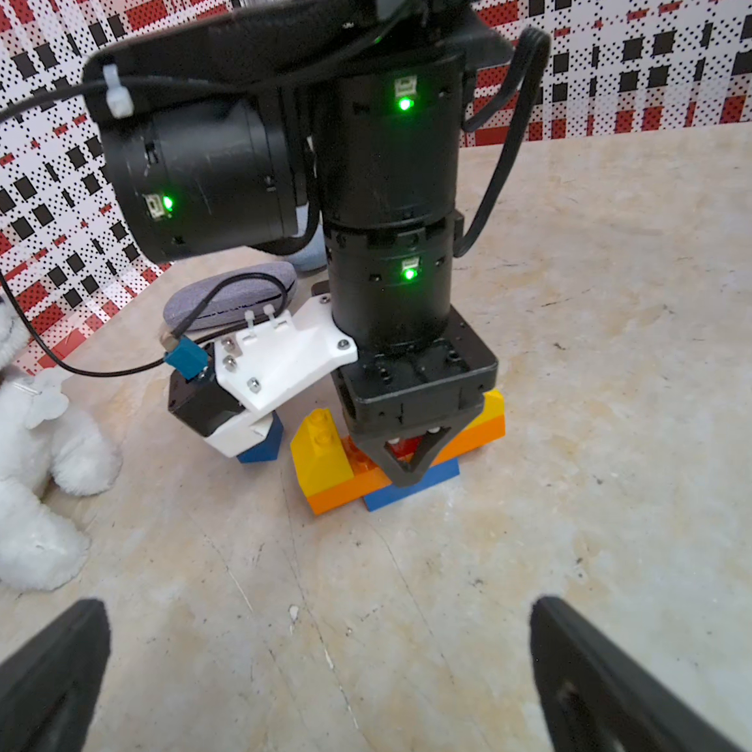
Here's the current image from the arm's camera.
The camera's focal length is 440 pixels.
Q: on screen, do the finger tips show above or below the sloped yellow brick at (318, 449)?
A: In the shot, the finger tips are below the sloped yellow brick at (318, 449).
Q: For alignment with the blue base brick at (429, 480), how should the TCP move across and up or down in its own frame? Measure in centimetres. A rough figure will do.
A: The alignment correction needed for the blue base brick at (429, 480) in the gripper frame is 7 cm to the right and 10 cm down.
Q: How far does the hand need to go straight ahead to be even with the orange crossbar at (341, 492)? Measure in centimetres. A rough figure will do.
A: 15 cm from the fingertips.
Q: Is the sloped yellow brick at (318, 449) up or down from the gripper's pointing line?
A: You'd move down.
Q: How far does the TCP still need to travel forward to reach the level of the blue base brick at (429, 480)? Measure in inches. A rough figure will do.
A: 6 in ahead.
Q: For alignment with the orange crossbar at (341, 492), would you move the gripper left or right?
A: Looks like right.
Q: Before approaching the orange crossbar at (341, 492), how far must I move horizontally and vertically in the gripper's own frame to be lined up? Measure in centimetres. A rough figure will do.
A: Go 2 cm to the right and 9 cm down.
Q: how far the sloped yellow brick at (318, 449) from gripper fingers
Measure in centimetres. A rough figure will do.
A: About 16 cm straight-line.
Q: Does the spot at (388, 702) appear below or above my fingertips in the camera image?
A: The spot at (388, 702) appears below the fingertips in the camera image.
